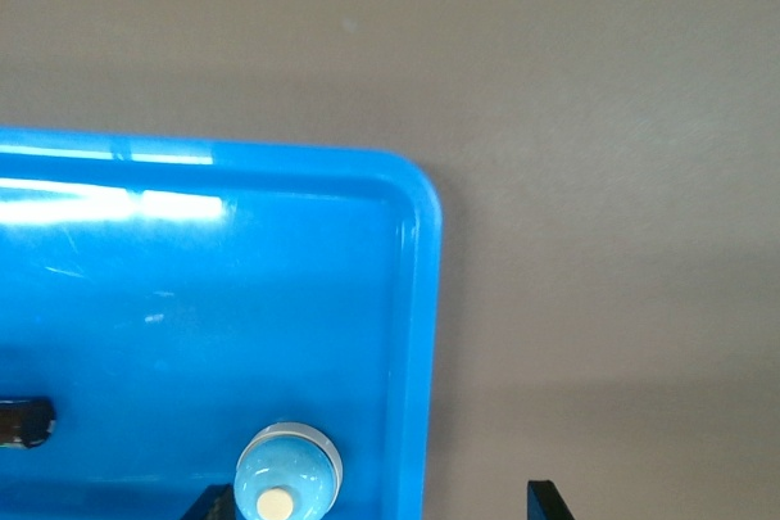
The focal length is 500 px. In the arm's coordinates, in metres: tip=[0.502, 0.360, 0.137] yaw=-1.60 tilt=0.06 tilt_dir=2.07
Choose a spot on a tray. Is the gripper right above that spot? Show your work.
Tray: at (203, 294)
Where the gripper would land: (403, 388)
Gap right in the picture ≈ -0.120 m
Gap up in the picture ≈ 0.051 m
Picture right, in the arm's axes = (cos(yaw), sin(yaw)) = (cos(-1.60), sin(-1.60)) = (-0.029, -1.000)
Picture up, in the arm's axes = (-sin(yaw), cos(yaw)) = (1.000, -0.029)
Move = gap right × picture right + gap up × picture up = -0.120 × (-0.029, -1.000) + 0.051 × (1.000, -0.029) = (0.054, 0.119) m
Target = tip + move = (0.502, 0.360) + (0.054, 0.119) = (0.556, 0.479) m
Length of the move = √(0.054² + 0.119²) = 0.131 m
Lined up (within 0.02 m)? 0.131 ≥ 0.02, so no
